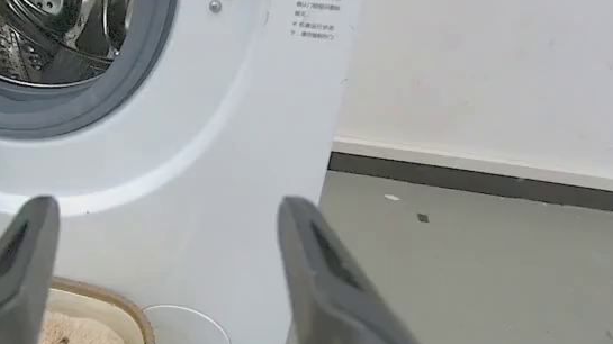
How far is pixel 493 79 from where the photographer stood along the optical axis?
97.6 cm

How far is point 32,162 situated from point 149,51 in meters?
0.175

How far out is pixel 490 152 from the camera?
3.448ft

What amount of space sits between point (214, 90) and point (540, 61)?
2.201 feet

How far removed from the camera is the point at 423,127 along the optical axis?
1.026 m

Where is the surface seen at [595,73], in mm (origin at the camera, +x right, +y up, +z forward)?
(426, 149, 970)

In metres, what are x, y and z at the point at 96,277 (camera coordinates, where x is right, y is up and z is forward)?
(-0.217, -0.111, 0.549)

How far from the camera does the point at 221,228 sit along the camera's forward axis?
1.649ft

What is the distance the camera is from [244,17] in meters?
0.410

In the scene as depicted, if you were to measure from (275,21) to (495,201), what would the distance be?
801 millimetres

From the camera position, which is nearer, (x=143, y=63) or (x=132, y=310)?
(x=143, y=63)

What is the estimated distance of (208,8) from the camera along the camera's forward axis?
0.408 metres

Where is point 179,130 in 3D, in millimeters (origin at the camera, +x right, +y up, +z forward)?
(-107, 36, 466)

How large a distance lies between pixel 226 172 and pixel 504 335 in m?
0.536

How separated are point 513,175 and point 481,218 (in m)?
0.093

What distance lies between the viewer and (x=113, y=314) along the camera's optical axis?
21.35 inches

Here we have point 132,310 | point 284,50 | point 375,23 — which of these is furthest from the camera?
point 375,23

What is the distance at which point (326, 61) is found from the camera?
1.342 feet

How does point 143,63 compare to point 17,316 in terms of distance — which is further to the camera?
point 143,63

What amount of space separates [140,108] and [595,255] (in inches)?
32.66

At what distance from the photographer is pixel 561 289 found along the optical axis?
93.2 centimetres

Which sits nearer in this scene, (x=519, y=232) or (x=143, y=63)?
(x=143, y=63)

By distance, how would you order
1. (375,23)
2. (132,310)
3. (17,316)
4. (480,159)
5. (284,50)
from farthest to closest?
(480,159)
(375,23)
(132,310)
(284,50)
(17,316)
